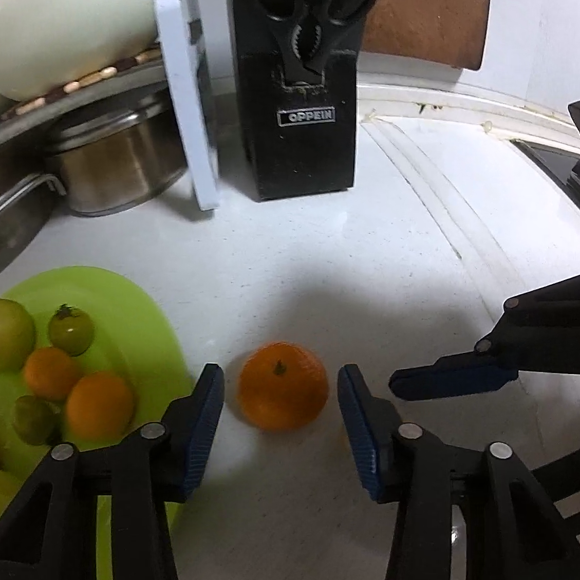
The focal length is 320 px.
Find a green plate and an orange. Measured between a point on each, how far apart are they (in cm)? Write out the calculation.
Green plate: at (120, 292), depth ≈ 17.3 cm
Orange: at (283, 386), depth ≈ 12.2 cm
Difference across the image ≈ 10.4 cm
Depth difference = 17.3 - 12.2 = 5.1 cm
Total distance = √(difference across the image² + depth difference²) = √(10.4² + 5.1²) = 11.6 cm
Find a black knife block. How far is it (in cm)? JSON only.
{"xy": [300, 97], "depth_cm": 19.1}
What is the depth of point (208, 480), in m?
0.127
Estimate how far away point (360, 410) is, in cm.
8.8
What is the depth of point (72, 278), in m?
0.183
